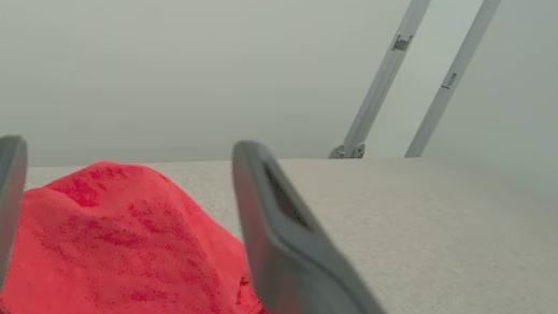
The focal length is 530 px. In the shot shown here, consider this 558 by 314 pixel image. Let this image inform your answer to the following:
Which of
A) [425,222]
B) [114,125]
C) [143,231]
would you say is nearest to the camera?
[143,231]

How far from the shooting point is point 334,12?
1093 millimetres

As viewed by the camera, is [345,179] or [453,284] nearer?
[453,284]

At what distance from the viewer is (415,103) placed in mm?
1339

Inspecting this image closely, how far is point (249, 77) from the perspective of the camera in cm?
102.1

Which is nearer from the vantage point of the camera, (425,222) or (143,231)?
(143,231)

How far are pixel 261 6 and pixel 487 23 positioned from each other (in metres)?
0.528

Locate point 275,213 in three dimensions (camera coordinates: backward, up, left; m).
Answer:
(-0.090, -0.009, 0.001)

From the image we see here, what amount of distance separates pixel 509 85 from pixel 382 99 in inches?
11.26

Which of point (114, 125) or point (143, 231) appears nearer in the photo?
point (143, 231)

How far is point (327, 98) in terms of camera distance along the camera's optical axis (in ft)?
4.032

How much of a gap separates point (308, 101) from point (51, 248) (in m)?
1.000

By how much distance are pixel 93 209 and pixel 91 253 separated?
2.1cm

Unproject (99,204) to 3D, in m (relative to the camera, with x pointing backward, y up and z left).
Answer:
(-0.225, -0.022, 0.079)

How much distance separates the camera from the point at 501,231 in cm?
67.2

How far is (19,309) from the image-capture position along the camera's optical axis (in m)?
0.189

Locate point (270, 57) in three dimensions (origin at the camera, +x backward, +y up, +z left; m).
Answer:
(-1.031, 0.191, 0.018)

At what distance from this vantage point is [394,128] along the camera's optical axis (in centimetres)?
137.7

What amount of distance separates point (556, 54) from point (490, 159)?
0.770 ft

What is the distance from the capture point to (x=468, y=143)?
1.259 metres

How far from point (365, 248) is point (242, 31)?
54.2cm

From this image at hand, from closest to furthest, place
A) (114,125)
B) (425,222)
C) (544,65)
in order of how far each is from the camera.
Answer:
(425,222)
(114,125)
(544,65)

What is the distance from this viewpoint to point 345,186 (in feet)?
2.123
